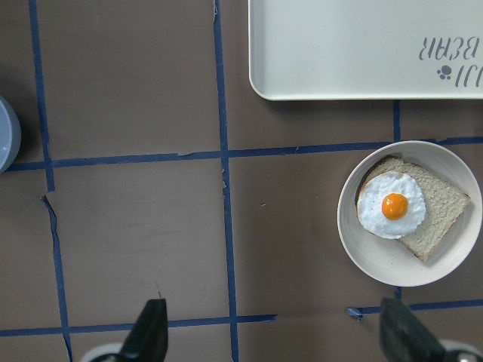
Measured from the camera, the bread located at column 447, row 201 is 18.6 inches away.
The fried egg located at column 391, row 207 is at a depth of 18.0 inches.
